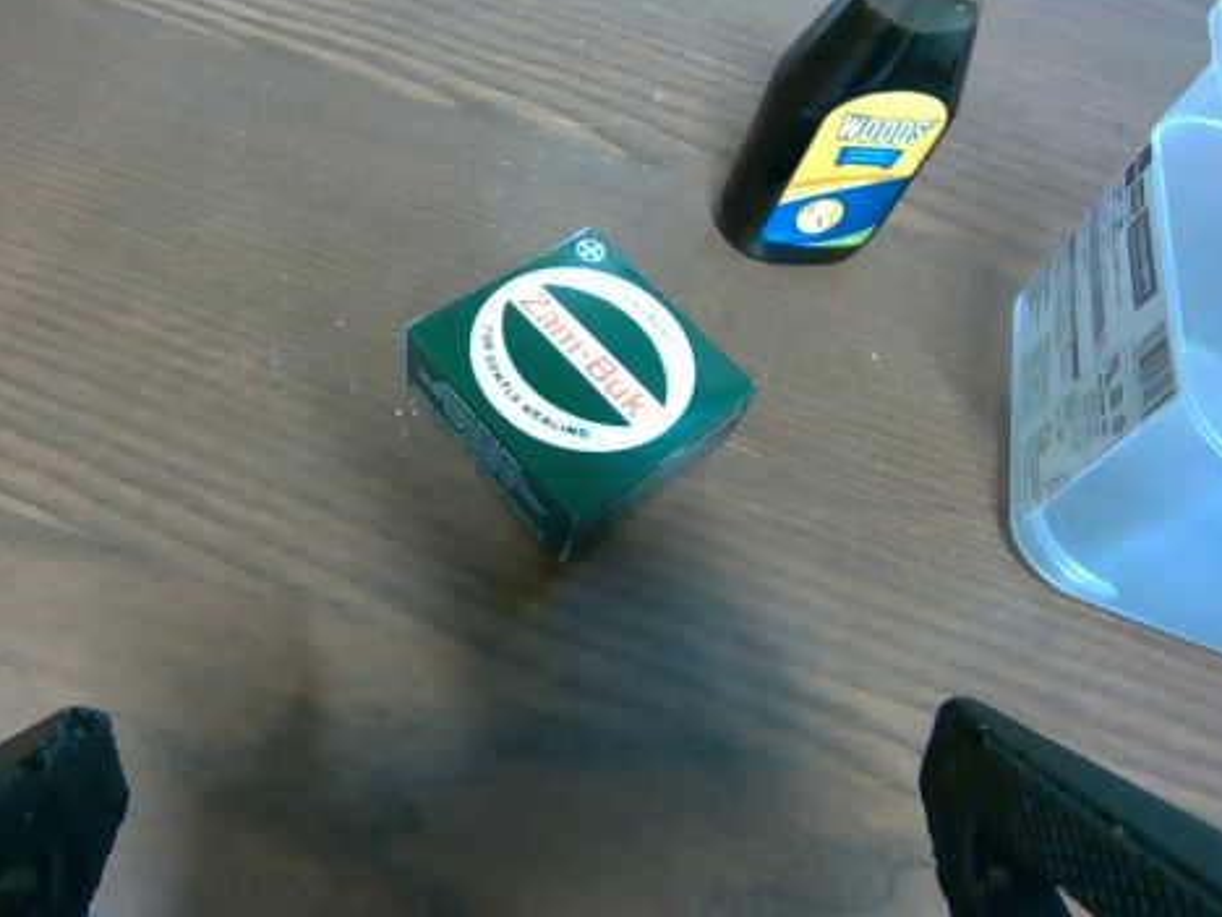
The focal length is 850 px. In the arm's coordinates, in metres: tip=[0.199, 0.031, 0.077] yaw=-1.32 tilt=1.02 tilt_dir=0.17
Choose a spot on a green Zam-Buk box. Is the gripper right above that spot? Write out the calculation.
Green Zam-Buk box: pixel (586, 393)
Going straight down, the gripper lands at: (435, 850)
Error right in the image ≈ 0.030 m
Error up in the image ≈ 0.098 m
Image right, in the arm's axes = (cos(yaw), sin(yaw)) = (cos(-1.32), sin(-1.32)) = (0.248, -0.969)
Image up, in the arm's axes = (-sin(yaw), cos(yaw)) = (0.969, 0.248)
Move = error right × image right + error up × image up = 0.030 × (0.248, -0.969) + 0.098 × (0.969, 0.248) = (0.102, -0.005) m
New position = tip + move = (0.199, 0.031) + (0.102, -0.005) = (0.301, 0.026) m
Length of the move = √(0.102² + (-0.005)²) = 0.102 m
Lined up (within 0.02 m)? 0.102 ≥ 0.02, so no
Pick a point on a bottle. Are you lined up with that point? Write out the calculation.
Bottle: pixel (857, 105)
Going straight down, the gripper lands at: (435, 850)
Error right in the image ≈ 0.099 m
Error up in the image ≈ 0.172 m
Image right, in the arm's axes = (cos(yaw), sin(yaw)) = (cos(-1.32), sin(-1.32)) = (0.248, -0.969)
Image up, in the arm's axes = (-sin(yaw), cos(yaw)) = (0.969, 0.248)
Move = error right × image right + error up × image up = 0.099 × (0.248, -0.969) + 0.172 × (0.969, 0.248) = (0.191, -0.053) m
New position = tip + move = (0.199, 0.031) + (0.191, -0.053) = (0.390, -0.022) m
Length of the move = √(0.191² + (-0.053)²) = 0.198 m
Lined up (within 0.02 m)? 0.198 ≥ 0.02, so no
